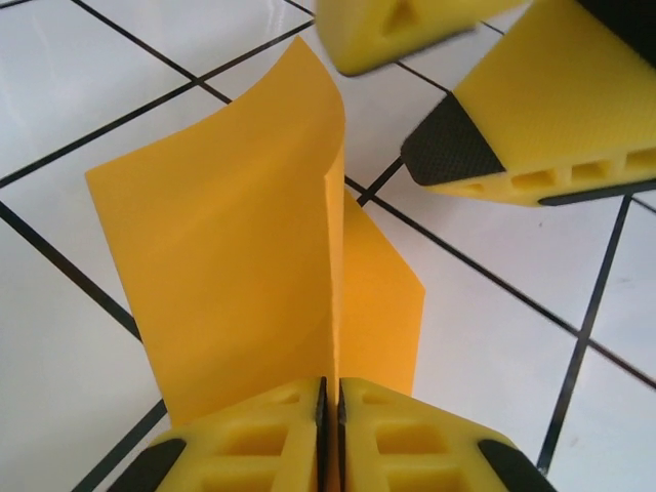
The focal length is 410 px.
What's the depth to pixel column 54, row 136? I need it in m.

0.159 m

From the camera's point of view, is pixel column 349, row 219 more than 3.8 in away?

yes

